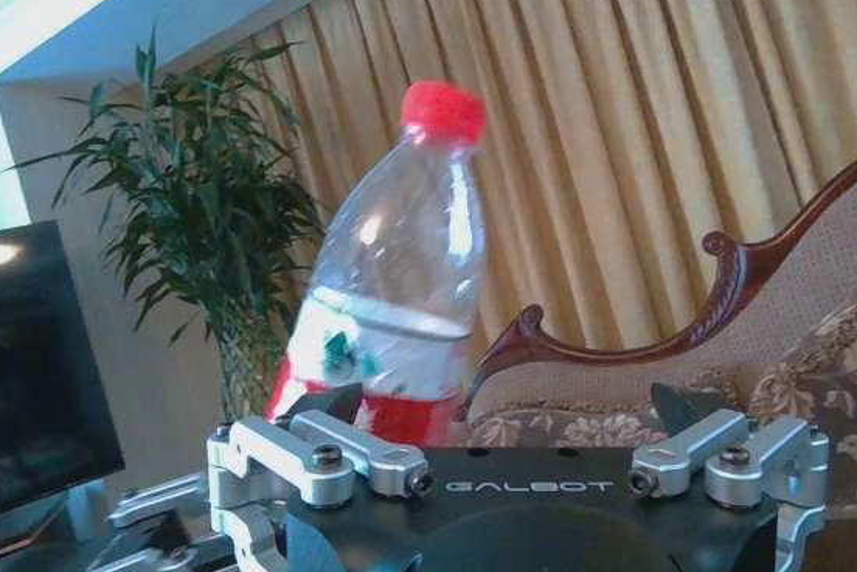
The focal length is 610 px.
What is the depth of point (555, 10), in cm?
222.6
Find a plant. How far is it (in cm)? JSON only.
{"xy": [191, 160], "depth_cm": 199.8}
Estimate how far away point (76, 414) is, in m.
2.158
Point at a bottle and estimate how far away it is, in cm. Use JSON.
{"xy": [387, 311], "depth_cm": 21.1}
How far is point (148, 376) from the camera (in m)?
2.626
